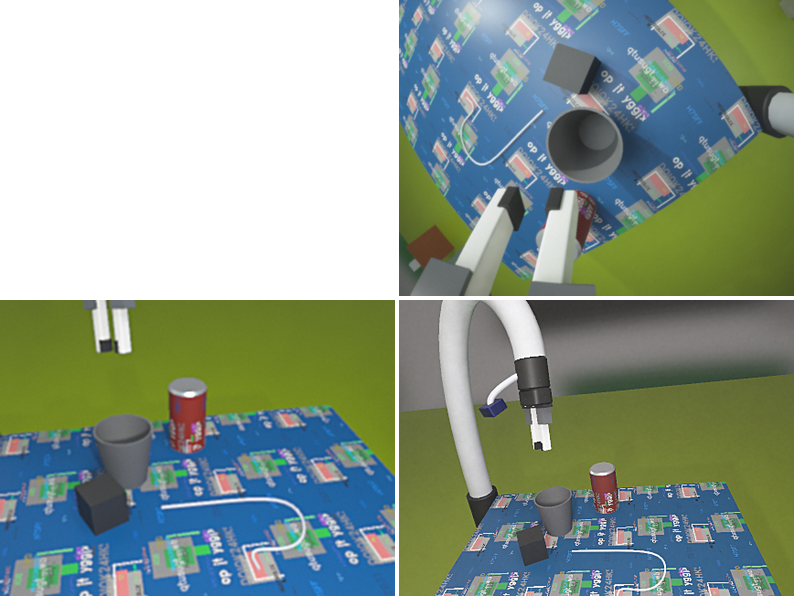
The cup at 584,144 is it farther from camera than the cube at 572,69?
yes

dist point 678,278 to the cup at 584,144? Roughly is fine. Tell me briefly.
Straight-line distance, point 678,278 to the cup at 584,144: 71 inches.

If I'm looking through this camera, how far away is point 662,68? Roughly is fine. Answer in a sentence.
The estimated depth of point 662,68 from the camera is 11 inches.

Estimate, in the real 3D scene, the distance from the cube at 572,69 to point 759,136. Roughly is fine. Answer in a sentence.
The distance from the cube at 572,69 to point 759,136 is 54 inches.

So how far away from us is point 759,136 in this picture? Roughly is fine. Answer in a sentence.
In camera coordinates, point 759,136 has a depth of 42 inches.

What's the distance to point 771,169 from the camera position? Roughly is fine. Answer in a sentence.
In this image, the depth of point 771,169 is roughly 43 inches.

